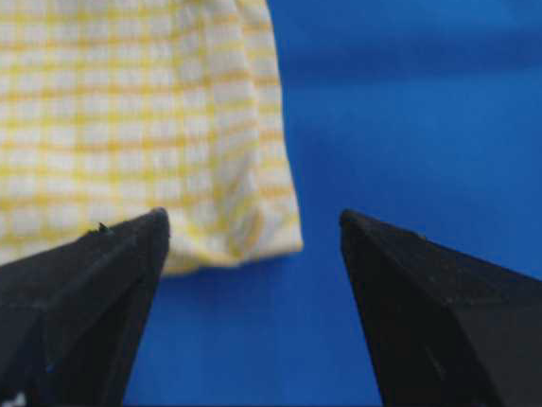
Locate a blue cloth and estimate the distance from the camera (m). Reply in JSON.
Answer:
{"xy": [419, 103], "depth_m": 0.277}

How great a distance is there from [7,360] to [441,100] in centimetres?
23.4

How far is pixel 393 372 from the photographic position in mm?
127

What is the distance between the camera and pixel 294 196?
251mm

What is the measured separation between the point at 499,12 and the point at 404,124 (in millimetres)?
82

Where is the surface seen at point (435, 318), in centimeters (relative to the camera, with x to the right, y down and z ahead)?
(2.6, 1.8, 9.8)

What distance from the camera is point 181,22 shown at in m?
0.28

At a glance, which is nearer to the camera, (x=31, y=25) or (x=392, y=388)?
(x=392, y=388)

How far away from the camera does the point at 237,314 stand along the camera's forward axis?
23.5 cm

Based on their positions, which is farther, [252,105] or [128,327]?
[252,105]

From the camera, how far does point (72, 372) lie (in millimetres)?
125

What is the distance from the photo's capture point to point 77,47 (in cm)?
26.6

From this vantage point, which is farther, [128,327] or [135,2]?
[135,2]

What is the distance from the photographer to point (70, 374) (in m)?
0.12

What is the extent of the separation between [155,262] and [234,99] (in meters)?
0.13

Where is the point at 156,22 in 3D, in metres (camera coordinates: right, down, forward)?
(-0.053, -0.083, 0.275)

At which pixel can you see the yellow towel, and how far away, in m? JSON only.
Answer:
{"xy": [98, 111], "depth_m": 0.257}

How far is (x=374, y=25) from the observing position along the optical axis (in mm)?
288

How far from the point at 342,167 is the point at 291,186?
0.03m
